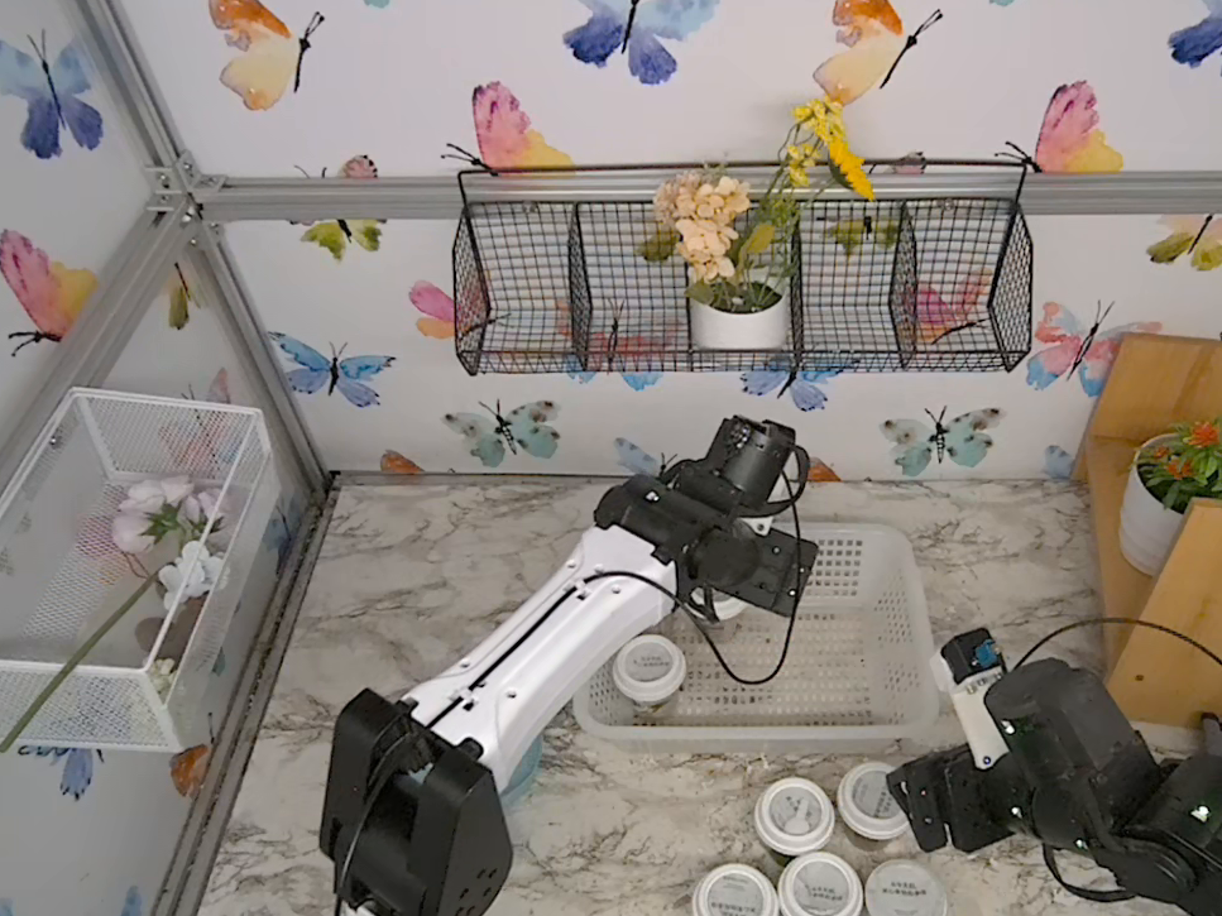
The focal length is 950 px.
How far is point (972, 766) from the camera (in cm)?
67.2
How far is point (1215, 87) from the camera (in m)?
0.898
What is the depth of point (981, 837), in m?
0.672
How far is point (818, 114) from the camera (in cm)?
82.5
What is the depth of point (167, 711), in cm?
63.9
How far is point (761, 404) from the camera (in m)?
1.178
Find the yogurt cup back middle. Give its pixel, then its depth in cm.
(791, 815), 87.1 cm
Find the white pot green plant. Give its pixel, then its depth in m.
(1168, 470), 0.943 m
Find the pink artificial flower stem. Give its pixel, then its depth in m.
(167, 531), 0.766 m
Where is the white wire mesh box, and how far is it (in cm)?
(119, 574), 75.2 cm
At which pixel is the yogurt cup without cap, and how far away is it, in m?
(905, 900), 0.838 m
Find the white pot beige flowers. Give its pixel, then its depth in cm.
(732, 238), 84.1 cm
